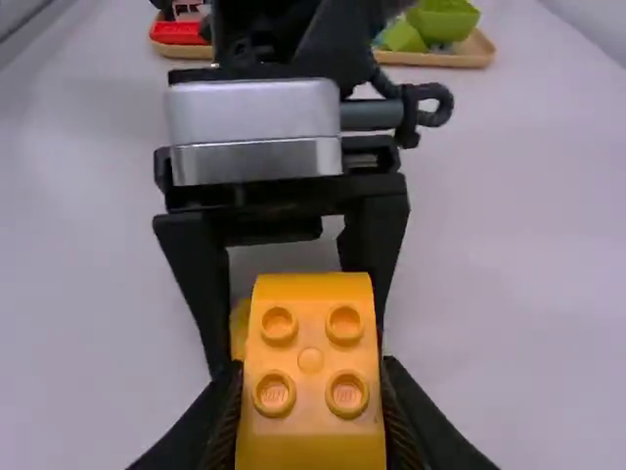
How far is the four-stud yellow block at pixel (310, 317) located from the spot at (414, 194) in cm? 19.8
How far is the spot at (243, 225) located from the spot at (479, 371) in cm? 13.6
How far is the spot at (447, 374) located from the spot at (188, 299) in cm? 12.7
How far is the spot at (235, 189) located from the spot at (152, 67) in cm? 30.3
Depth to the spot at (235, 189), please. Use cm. 15.0
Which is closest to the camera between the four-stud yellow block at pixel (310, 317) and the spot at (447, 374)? four-stud yellow block at pixel (310, 317)
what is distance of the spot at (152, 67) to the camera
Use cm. 37.8
